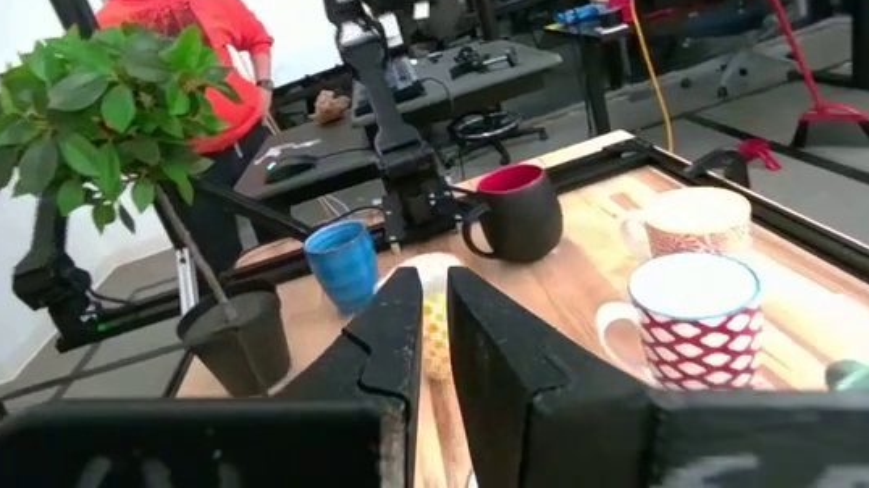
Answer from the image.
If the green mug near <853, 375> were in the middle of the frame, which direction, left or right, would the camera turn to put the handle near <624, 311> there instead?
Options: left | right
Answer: left
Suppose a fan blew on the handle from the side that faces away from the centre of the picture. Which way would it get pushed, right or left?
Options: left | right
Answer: left
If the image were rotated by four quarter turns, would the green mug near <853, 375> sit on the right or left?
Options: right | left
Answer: right
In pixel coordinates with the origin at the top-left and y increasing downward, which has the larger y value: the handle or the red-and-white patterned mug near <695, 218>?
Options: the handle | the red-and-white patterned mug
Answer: the handle
